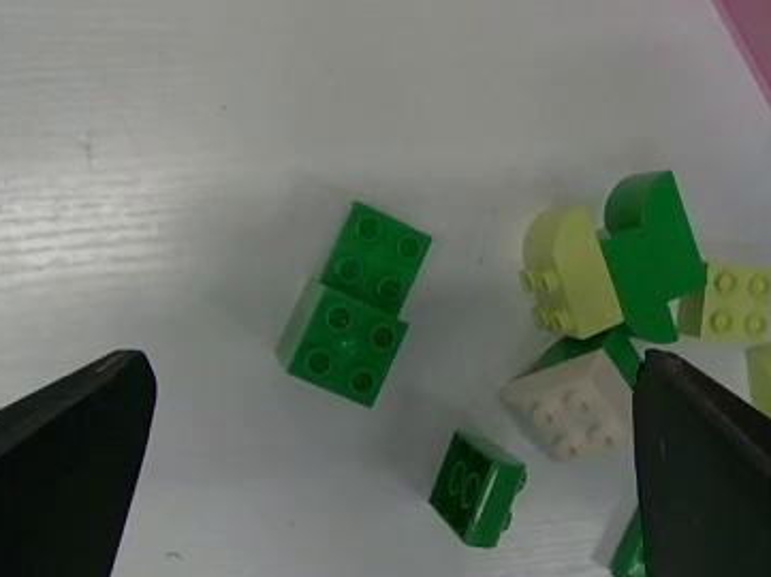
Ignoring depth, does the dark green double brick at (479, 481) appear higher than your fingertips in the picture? no
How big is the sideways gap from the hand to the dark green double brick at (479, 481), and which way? 0.03 m to the right
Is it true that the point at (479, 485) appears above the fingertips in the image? no
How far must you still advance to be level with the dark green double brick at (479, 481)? 0.05 m
